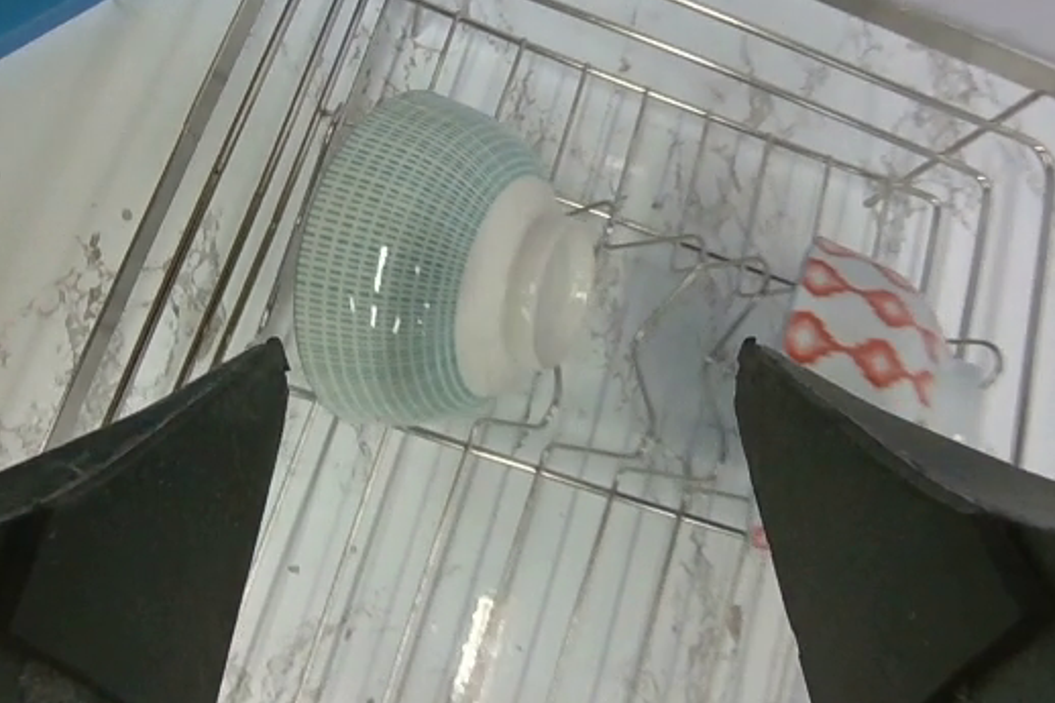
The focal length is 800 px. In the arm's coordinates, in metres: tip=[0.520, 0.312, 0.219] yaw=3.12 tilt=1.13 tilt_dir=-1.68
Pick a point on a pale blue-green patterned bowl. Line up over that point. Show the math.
Pale blue-green patterned bowl: at (406, 192)
Spot straight below the gripper: (452, 403)
Error right in the image ≈ -0.016 m
Error up in the image ≈ 0.056 m
Image right, in the arm's axes = (cos(yaw), sin(yaw)) = (cos(3.12), sin(3.12)) = (-1.000, 0.022)
Image up, in the arm's axes = (-sin(yaw), cos(yaw)) = (-0.022, -1.000)
Move = error right × image right + error up × image up = -0.016 × (-1.000, 0.022) + 0.056 × (-0.022, -1.000) = (0.015, -0.056) m
Goal = tip + move = (0.520, 0.312) + (0.015, -0.056) = (0.535, 0.256) m
Length of the move = √(0.015² + (-0.056)²) = 0.058 m
Lined up already (within 0.02 m)? 0.058 ≥ 0.02, so no
